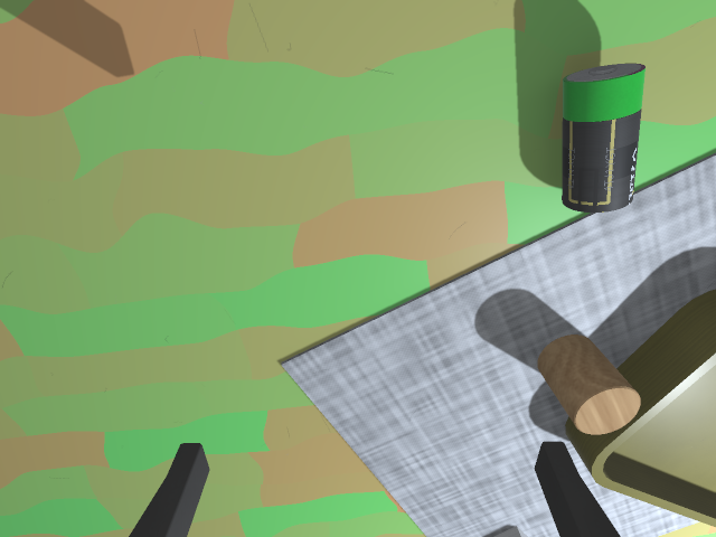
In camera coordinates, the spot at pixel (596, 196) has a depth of 166 millimetres.
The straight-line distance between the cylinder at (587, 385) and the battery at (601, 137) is 114 millimetres.
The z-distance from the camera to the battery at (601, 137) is 154 millimetres.
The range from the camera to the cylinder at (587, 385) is 200 millimetres.
